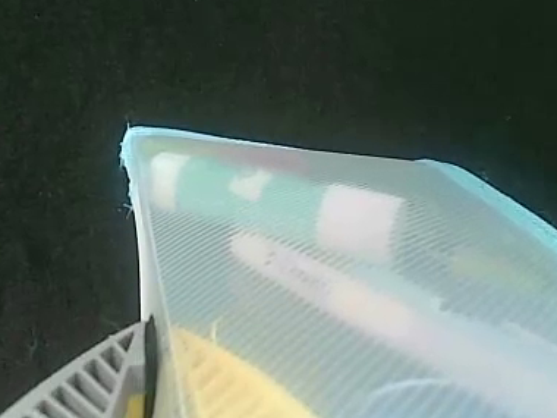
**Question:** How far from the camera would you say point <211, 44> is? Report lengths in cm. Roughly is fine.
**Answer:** 23 centimetres

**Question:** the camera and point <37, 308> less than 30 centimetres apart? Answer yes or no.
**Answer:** Yes

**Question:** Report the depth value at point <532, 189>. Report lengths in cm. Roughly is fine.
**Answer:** 24 centimetres

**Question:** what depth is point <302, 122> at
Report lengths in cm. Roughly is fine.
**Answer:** 23 centimetres

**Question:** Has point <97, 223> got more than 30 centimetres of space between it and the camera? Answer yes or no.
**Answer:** No

